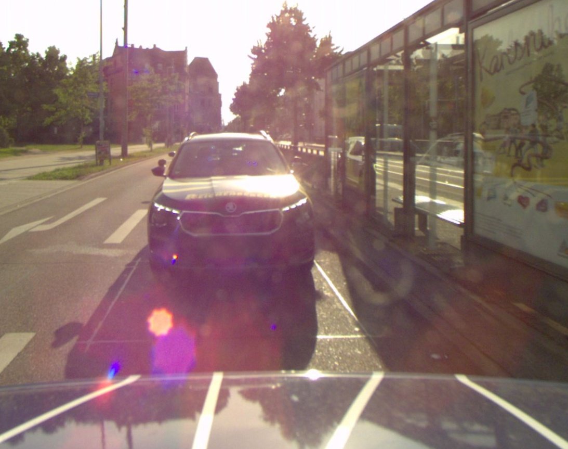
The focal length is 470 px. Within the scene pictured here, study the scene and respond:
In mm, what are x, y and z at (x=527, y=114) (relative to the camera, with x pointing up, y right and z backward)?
(771, 1631, -3392)

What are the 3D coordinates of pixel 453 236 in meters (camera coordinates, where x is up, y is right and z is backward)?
(-0.08, 1.65, -5.13)

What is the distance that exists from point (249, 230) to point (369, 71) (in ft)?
11.3

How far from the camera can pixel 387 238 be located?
6951 mm

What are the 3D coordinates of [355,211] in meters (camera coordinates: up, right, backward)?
(0.24, 1.05, -7.61)

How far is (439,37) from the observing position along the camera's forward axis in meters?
4.51

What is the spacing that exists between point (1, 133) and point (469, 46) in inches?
1412

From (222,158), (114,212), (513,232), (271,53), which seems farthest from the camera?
(271,53)

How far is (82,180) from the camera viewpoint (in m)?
15.9

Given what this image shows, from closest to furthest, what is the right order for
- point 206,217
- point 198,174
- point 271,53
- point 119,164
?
point 206,217 < point 198,174 < point 271,53 < point 119,164

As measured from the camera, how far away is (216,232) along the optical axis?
14.3 ft

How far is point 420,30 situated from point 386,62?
1050 mm

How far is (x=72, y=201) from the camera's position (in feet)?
37.8

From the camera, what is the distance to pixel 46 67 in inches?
2140

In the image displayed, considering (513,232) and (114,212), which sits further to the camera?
(114,212)

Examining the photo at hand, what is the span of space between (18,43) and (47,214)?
2058 inches

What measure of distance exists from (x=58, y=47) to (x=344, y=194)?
5947 cm

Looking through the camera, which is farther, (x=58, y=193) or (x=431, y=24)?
(x=58, y=193)

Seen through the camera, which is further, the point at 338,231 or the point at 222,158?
the point at 338,231

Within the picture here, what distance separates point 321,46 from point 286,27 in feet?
4.58

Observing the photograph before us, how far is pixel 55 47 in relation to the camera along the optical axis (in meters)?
54.6

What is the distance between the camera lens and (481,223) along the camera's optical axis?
4.10m

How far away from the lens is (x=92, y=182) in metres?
15.7
